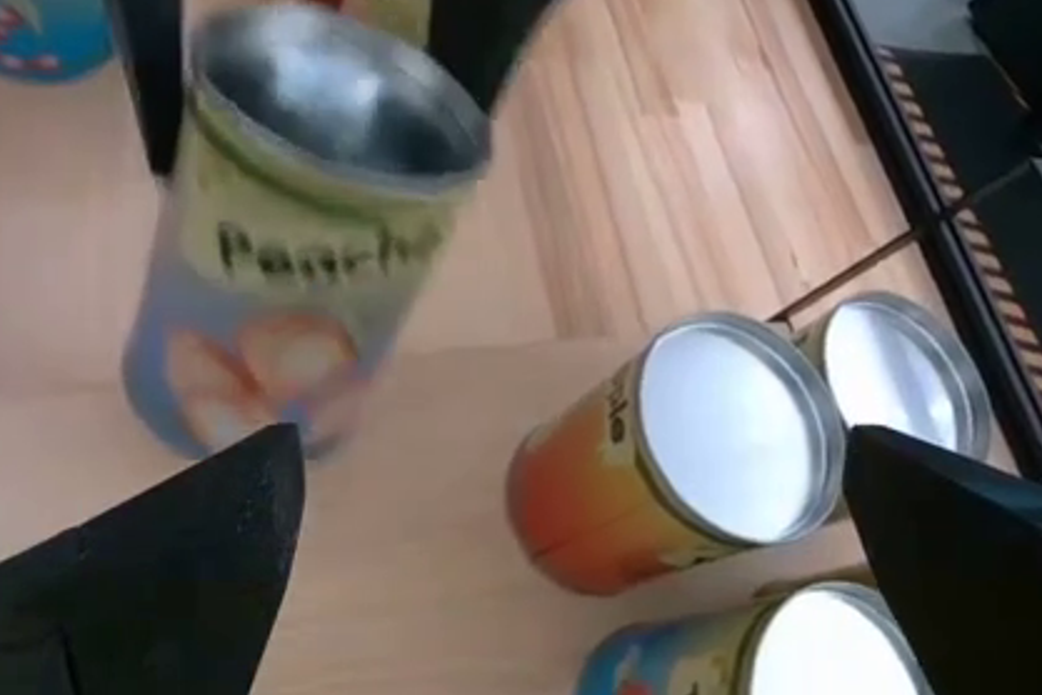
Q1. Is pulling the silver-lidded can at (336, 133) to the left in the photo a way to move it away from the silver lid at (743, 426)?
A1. yes

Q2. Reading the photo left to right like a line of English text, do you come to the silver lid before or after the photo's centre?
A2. after

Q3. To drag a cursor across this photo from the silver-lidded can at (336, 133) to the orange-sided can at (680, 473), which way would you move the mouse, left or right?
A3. right

